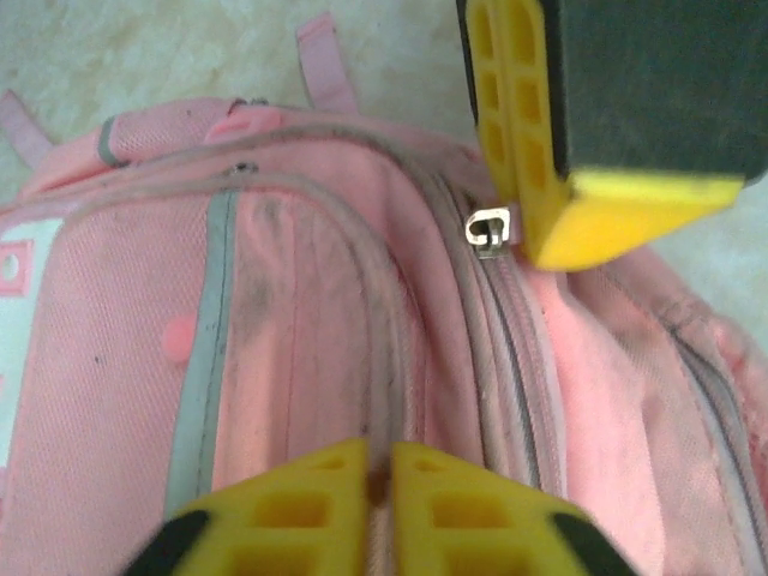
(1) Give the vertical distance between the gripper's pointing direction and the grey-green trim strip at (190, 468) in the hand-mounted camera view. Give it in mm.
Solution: Down by 25 millimeters.
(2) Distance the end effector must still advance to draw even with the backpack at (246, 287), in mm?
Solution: Roughly 49 millimeters.
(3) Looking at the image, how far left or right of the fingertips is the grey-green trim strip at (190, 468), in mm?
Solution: Left by 50 millimeters.
